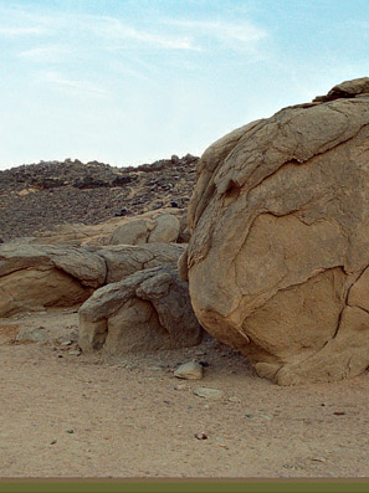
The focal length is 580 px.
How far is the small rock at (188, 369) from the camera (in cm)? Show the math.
Opposite edges: (173, 371), (203, 371)
Real span ≈ 35.7 cm
Span in pixels = 203 − 173 = 30 px
Depth = focal length × real span ÷ span in pixels = 580 × 35.7 ÷ 30 = 690.2 cm
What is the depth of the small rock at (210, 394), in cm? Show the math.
Opposite edges: (193, 391), (222, 396)
Real span ≈ 31.7 cm
Span in pixels = √((222 − 193)² + (396 − 391)²) = 29 px
Depth = focal length × real span ÷ span in pixels = 580 × 31.7 ÷ 29 = 634.0 cm
